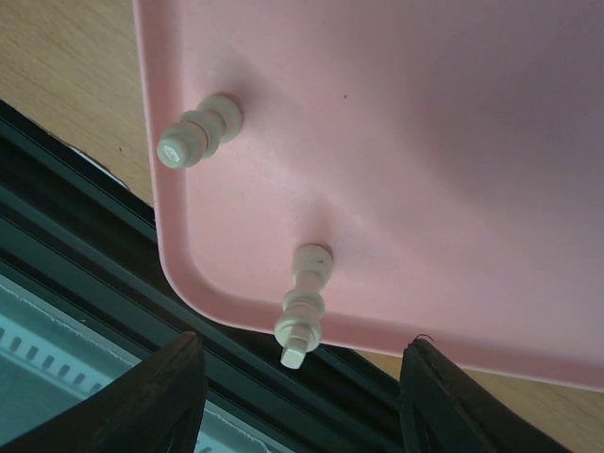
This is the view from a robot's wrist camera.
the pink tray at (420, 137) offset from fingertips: right: 4cm, up: 4cm, forward: 6cm
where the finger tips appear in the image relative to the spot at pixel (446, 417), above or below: above
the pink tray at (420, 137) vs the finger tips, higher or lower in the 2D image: higher
